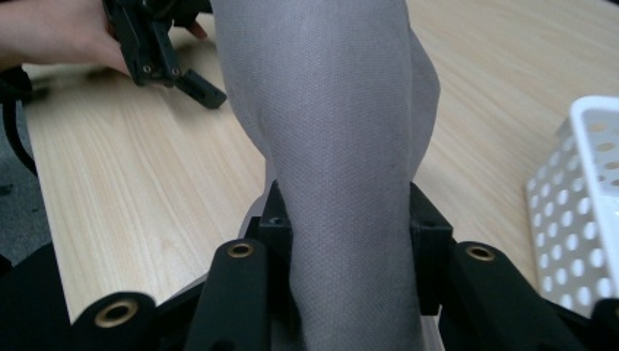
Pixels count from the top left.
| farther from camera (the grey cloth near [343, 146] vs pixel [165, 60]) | Pixel [165, 60]. |
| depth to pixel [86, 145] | 0.278 metres. |
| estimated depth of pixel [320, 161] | 0.076 metres. |
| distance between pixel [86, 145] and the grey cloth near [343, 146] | 0.288 metres. |
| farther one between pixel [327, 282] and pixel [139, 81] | Pixel [139, 81]. |
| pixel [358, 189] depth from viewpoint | 0.075 metres. |
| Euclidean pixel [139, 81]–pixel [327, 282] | 0.253 metres. |
